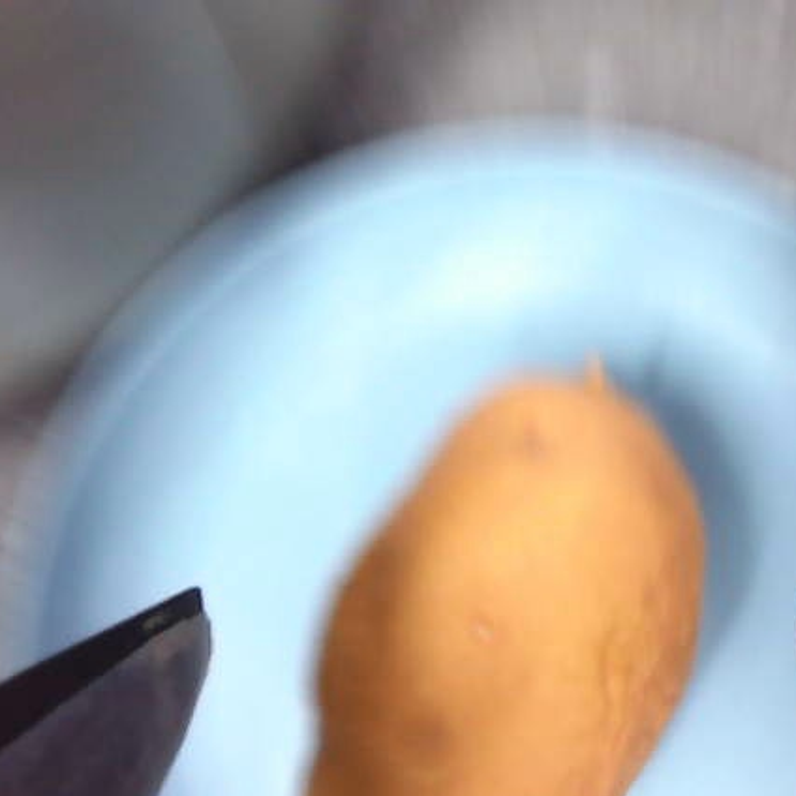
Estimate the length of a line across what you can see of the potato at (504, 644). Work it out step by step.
True span: about 5.6 cm
Opposite edges: (356, 560), (661, 734)
Apparent span = sqrt((661 - 356)^2 + (734 - 560)^2) = 351 px
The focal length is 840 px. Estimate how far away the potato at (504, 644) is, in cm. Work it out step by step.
Distance = focal length * true span / apparent span = 840 * 5.6 / 351 = 13.4 cm
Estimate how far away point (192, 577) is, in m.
0.188
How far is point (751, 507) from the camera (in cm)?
17.7
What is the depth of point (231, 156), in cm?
16.8
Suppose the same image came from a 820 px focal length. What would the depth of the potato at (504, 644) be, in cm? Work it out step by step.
Distance = focal length * true span / apparent span = 820 * 5.6 / 351 = 13.1 cm
